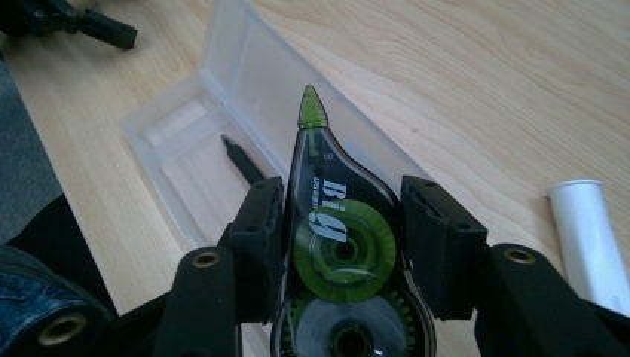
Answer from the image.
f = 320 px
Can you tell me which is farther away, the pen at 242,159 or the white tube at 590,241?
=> the pen
